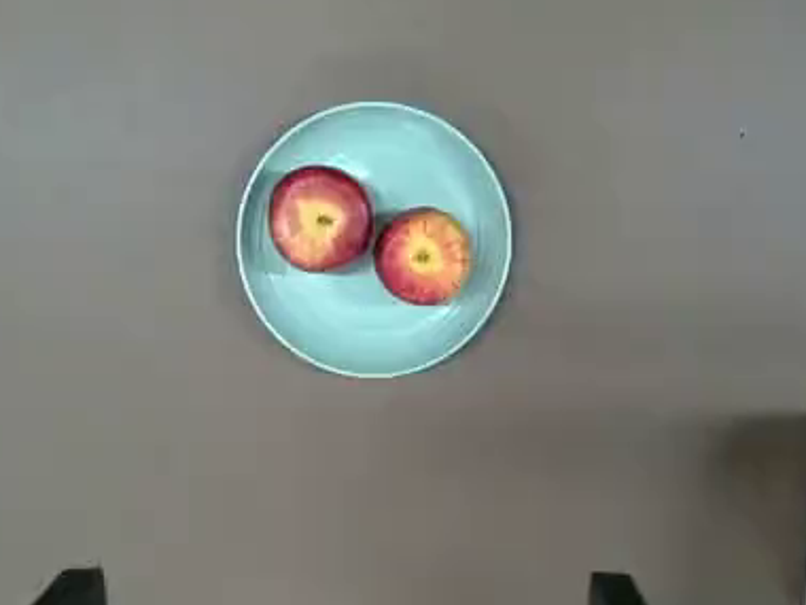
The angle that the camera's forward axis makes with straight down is 6 degrees.
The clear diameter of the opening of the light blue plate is 0.185 m.
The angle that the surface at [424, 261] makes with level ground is 3 degrees.
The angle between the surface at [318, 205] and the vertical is 85 degrees.
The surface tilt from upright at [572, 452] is 90 degrees.
